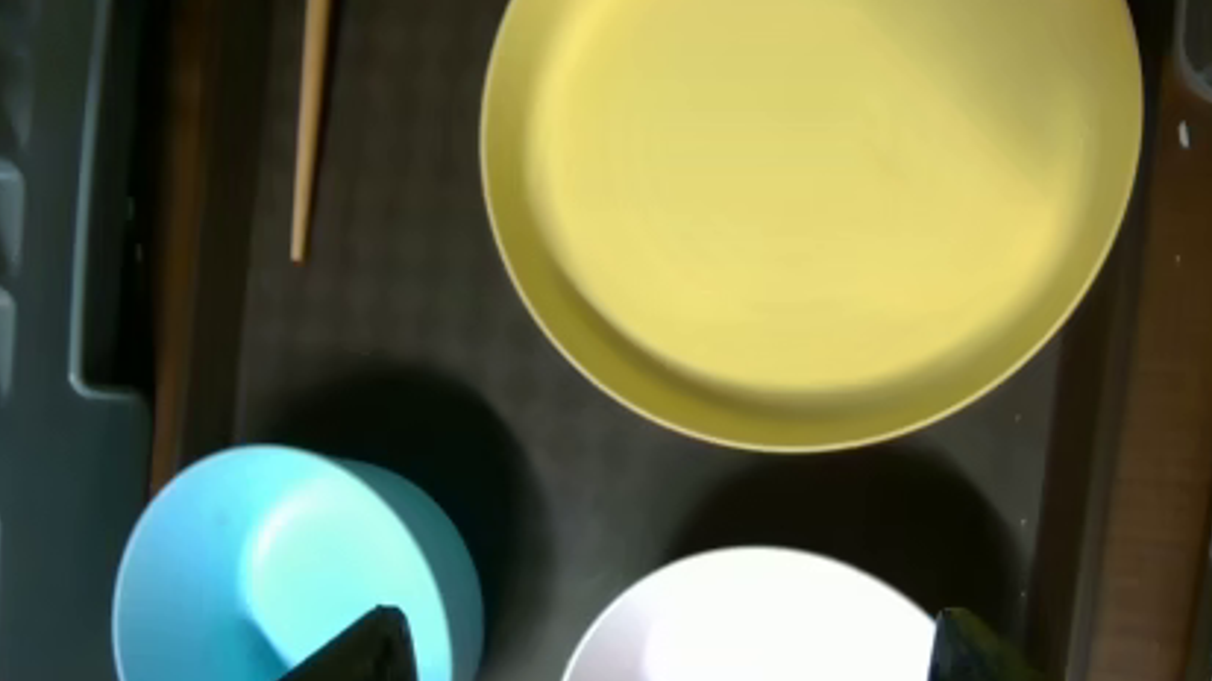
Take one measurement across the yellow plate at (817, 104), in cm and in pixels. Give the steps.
Physical size: about 18.5 cm
Edges: (482, 135), (1140, 135)
Apparent size = 1140 - 482 = 658 px
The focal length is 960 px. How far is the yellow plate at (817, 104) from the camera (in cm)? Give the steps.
Distance from the camera = focal length * physical size / apparent size = 960 * 18.5 / 658 = 27.0 cm
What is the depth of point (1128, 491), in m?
0.262
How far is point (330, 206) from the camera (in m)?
0.328
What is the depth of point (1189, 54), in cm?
25.6
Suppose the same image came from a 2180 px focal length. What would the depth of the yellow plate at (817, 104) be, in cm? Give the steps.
Distance from the camera = focal length * physical size / apparent size = 2180 * 18.5 / 658 = 61.3 cm
